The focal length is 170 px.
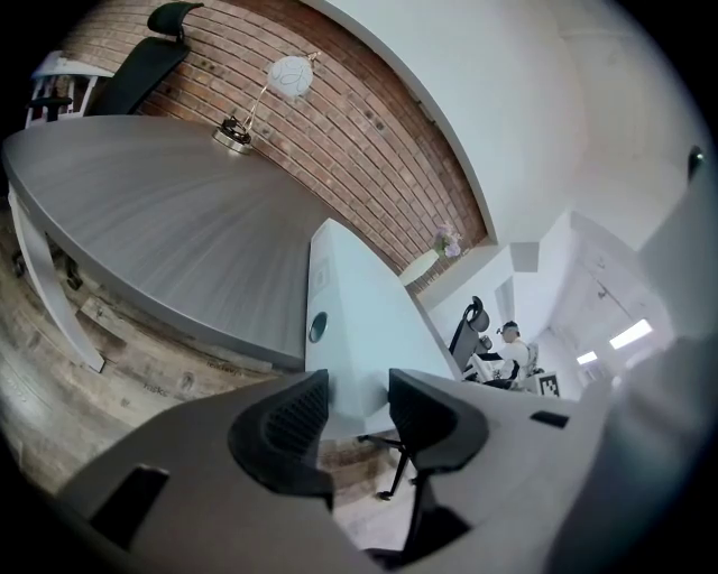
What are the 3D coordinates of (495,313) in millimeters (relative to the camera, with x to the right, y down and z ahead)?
(1943, 376, 2022)

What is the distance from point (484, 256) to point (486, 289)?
313mm

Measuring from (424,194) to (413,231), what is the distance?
0.768ft

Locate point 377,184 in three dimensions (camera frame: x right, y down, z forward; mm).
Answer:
(97, -531, 796)

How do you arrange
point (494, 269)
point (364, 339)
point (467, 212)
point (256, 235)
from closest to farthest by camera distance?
point (364, 339), point (256, 235), point (467, 212), point (494, 269)

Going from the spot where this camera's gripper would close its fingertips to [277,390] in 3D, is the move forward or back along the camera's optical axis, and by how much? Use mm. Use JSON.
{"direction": "back", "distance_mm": 49}

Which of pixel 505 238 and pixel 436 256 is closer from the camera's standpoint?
pixel 436 256

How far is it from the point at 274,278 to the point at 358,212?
2.603 feet

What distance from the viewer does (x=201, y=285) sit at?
0.389 feet

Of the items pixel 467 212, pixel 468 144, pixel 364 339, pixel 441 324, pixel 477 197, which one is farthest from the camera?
pixel 441 324

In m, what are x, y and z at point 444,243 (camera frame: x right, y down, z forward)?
(0.371, -0.186, 0.675)

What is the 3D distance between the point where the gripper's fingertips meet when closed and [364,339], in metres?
0.020

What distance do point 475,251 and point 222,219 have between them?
1482mm

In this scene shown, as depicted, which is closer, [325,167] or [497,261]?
[325,167]

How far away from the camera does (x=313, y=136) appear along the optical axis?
59.7 cm

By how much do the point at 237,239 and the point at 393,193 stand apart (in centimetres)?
86.2

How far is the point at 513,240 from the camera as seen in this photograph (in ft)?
3.129

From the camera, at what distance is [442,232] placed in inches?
26.43

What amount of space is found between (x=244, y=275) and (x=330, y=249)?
0.102 m

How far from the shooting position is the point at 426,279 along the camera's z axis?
1.308m

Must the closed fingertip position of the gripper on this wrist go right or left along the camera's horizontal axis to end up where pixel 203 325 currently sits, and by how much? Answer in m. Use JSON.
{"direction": "left", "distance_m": 0.127}

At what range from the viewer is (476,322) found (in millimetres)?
857

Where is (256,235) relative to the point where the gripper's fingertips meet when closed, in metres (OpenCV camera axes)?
(-0.157, -0.128, 0.110)

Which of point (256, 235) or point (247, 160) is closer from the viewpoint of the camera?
point (256, 235)

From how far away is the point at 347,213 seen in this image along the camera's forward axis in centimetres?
86.5

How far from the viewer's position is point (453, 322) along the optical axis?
1.399 metres

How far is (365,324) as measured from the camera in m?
0.135
